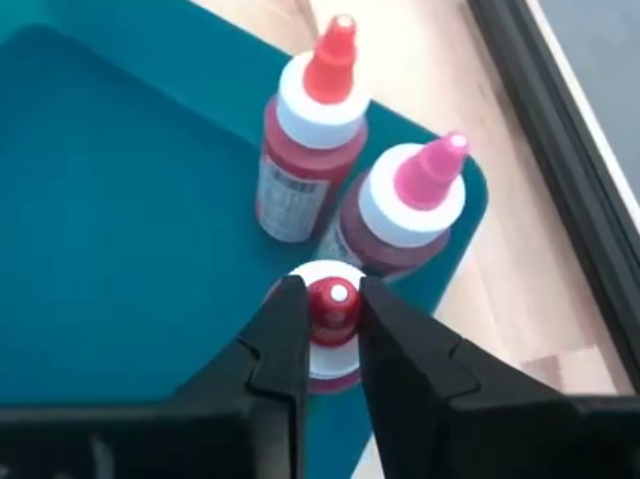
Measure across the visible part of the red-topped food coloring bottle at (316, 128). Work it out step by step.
True size ≈ 3.2 cm
Edges: (265, 123), (365, 134)
Apparent size = √((365 − 265)² + (134 − 123)²) = 101 px
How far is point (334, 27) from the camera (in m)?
0.125
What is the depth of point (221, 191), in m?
0.234
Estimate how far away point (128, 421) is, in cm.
3.6
